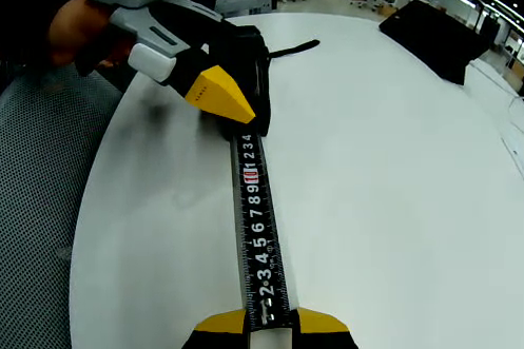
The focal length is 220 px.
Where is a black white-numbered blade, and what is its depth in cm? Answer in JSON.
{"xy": [262, 266], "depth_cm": 11.8}
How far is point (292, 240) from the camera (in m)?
0.148
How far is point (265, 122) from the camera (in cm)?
18.0
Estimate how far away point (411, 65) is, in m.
0.270
